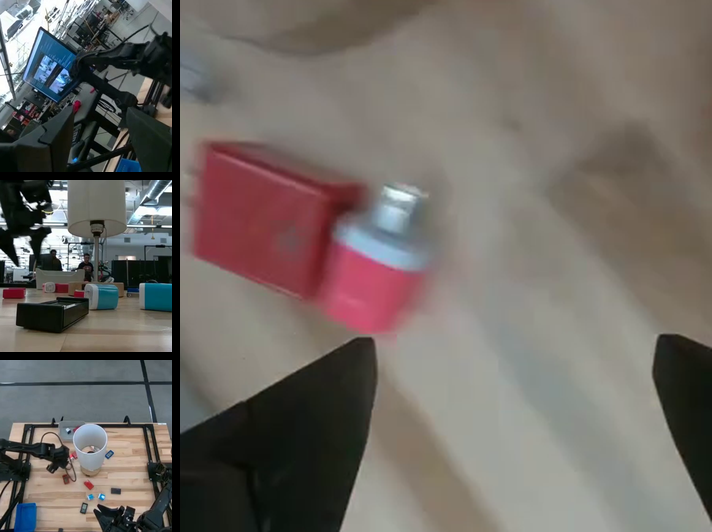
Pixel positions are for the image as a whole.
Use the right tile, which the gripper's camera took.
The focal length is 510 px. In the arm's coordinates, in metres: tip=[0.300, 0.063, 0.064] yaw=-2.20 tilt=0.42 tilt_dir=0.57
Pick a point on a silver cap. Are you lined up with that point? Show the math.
Silver cap: at (395, 211)
Where the gripper would land: (591, 281)
Error right in the picture ≈ -0.066 m
Error up in the picture ≈ 0.025 m
Picture right, in the arm's axes = (cos(yaw), sin(yaw)) = (cos(-2.20), sin(-2.20)) = (-0.589, -0.808)
Picture up, in the arm's axes = (-sin(yaw), cos(yaw)) = (0.808, -0.589)
Move = error right * picture right + error up * picture up = -0.066 * (-0.589, -0.808) + 0.025 * (0.808, -0.589) = (0.059, 0.039) m
Target = tip + move = (0.300, 0.063) + (0.059, 0.039) = (0.359, 0.102) m
Distance to move = sqrt(0.059^2 + 0.039^2) = 0.071 m
Lined up (within 0.02 m)? 0.071 >= 0.02, so no
